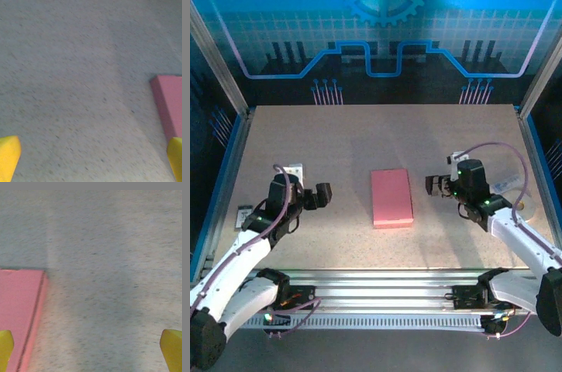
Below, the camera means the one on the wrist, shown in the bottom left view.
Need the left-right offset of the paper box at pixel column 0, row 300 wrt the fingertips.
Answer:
left: 14 centimetres
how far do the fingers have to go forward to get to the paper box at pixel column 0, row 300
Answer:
about 14 centimetres
